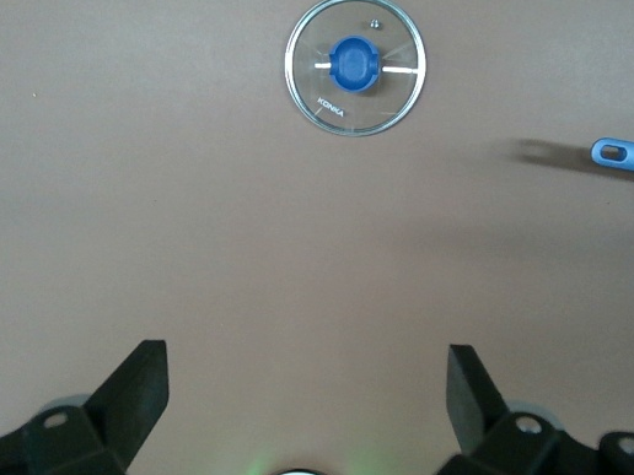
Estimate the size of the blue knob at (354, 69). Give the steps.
True span ~ 6.1 cm
Edges: (354, 36), (354, 91)
Span in the image = 91 - 36 = 55 px
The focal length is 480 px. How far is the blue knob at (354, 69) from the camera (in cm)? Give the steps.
Distance = focal length * true span / span in the image = 480 * 6.1 / 55 = 53.2 cm
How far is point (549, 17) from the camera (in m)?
0.569
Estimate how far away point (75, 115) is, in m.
0.617
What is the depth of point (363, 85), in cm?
54.0
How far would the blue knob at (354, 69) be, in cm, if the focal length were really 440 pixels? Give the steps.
Distance = focal length * true span / span in the image = 440 * 6.1 / 55 = 48.8 cm
